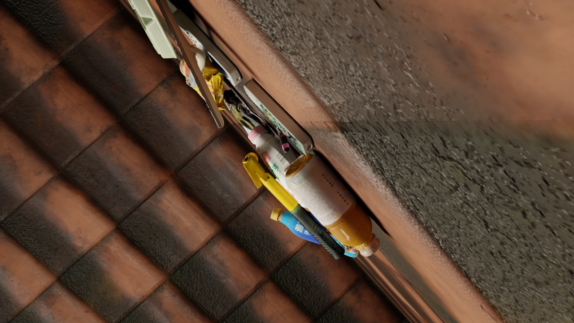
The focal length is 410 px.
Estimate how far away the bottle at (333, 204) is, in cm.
65.0
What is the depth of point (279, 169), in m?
0.823
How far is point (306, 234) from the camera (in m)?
0.926
